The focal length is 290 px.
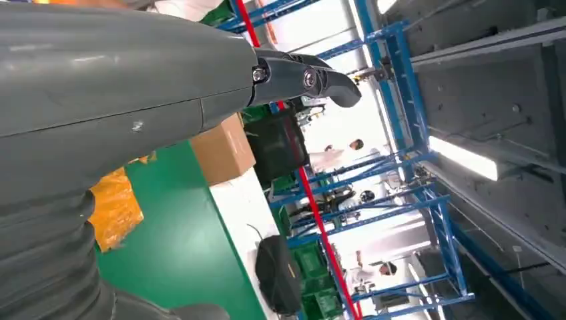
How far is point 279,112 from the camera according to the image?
6.319ft

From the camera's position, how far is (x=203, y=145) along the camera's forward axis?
31.65 inches

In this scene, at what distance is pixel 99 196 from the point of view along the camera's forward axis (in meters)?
0.452
